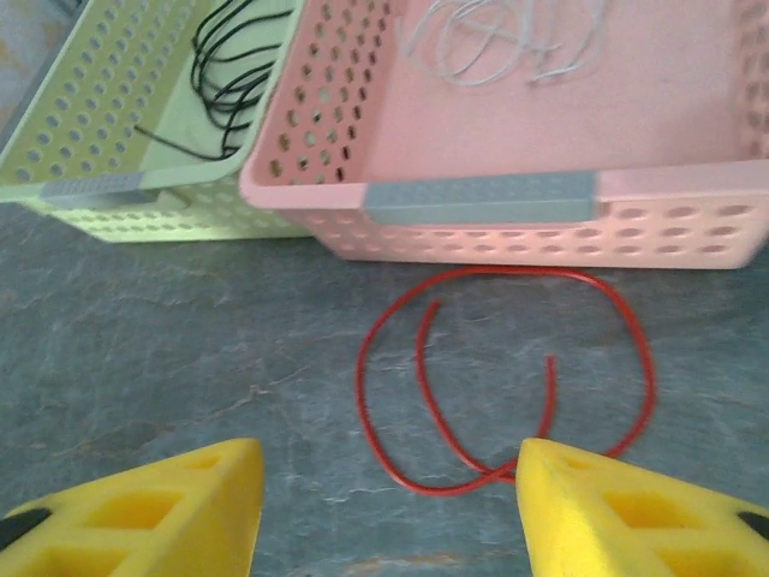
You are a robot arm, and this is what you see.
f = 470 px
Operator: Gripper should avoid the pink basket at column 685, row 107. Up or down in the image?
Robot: Down.
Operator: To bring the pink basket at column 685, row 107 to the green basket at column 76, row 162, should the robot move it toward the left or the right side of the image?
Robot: Left.
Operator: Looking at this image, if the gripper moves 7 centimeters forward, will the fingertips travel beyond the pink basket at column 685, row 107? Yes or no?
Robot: No.
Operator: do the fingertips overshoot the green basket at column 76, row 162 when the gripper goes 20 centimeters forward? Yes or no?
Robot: No.
